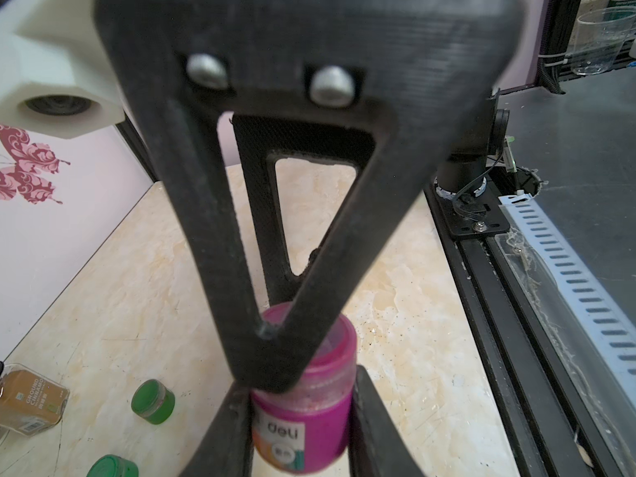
> please estimate depth for the surface at x=390, y=407
Use inches.
10.9
> The surface at x=89, y=194 is how far from the camera? Use inches.
24.8
> Where along the depth axis is the surface at x=250, y=332, counting from the camera? Use inches.
2.5
> please estimate depth for the surface at x=595, y=449
Use inches.
9.2
> The surface at x=250, y=332 from the surface at x=595, y=449, distance? Use inches.
12.2
